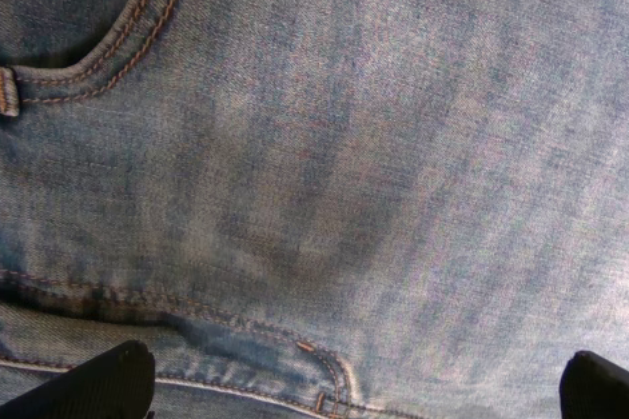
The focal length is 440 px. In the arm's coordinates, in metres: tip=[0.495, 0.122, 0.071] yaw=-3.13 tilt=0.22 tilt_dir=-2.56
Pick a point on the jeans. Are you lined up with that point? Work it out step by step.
Jeans: pixel (378, 184)
Where the gripper would land: (323, 236)
Error right in the picture ≈ 0.021 m
Error up in the picture ≈ 0.020 m
Picture right, in the arm's axes = (cos(yaw), sin(yaw)) = (cos(-3.13), sin(-3.13)) = (-1.000, -0.012)
Picture up, in the arm's axes = (-sin(yaw), cos(yaw)) = (0.012, -1.000)
Move = error right × picture right + error up × picture up = 0.021 × (-1.000, -0.012) + 0.020 × (0.012, -1.000) = (-0.021, -0.020) m
New position = tip + move = (0.495, 0.122) + (-0.021, -0.020) = (0.474, 0.102) m
Distance to move = √((-0.021)² + (-0.020)²) = 0.029 m
Lined up (within 0.02 m)? 0.029 ≥ 0.02, so no
